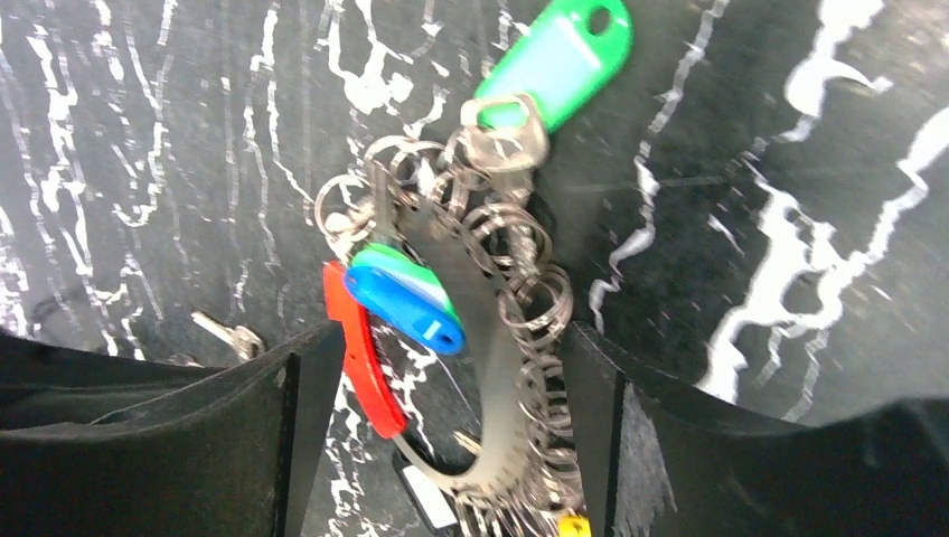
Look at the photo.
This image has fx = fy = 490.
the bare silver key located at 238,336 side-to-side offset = Left 11.2 cm
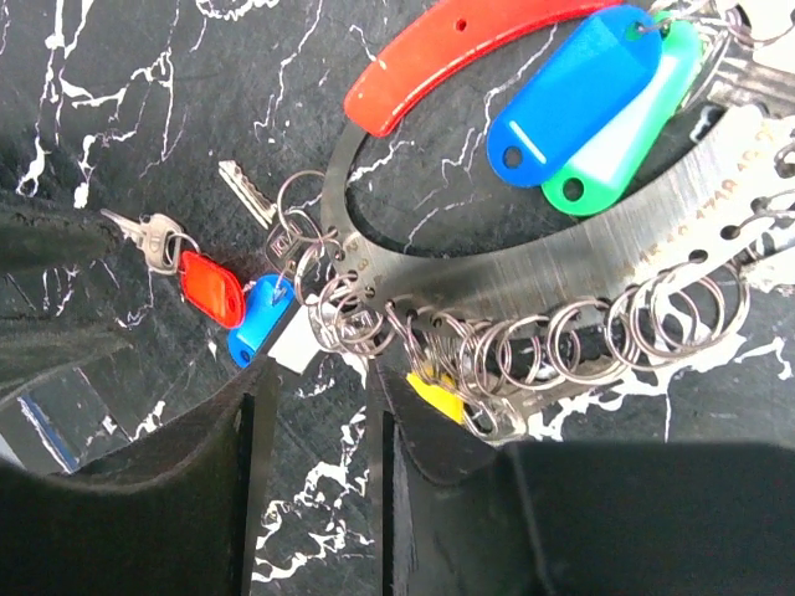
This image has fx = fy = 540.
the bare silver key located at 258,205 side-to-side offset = Left 2.3 cm
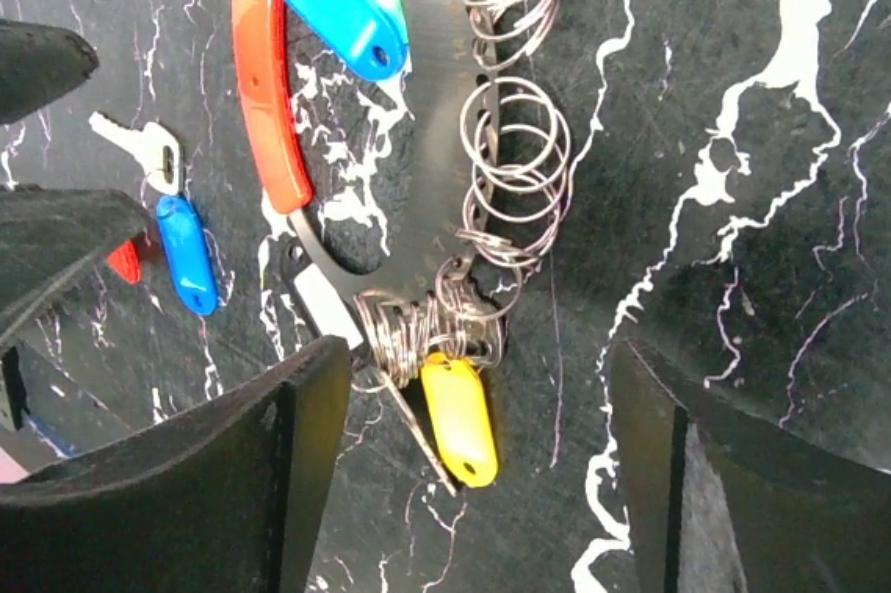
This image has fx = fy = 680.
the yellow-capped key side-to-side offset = Left 0.9 cm
